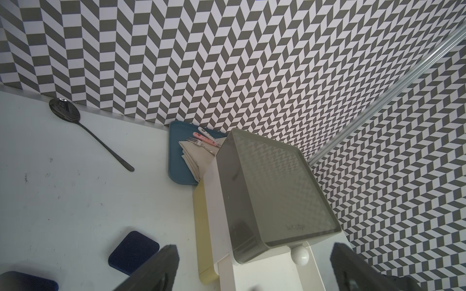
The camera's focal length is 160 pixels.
sideways offset the beige napkin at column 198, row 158 vs gripper
[A] 13.1 cm left [B] 13.1 cm right

[A] 13.1 cm left

After going 20 cm forward, am I still short of the beige napkin?
[A] No [B] Yes

[B] Yes

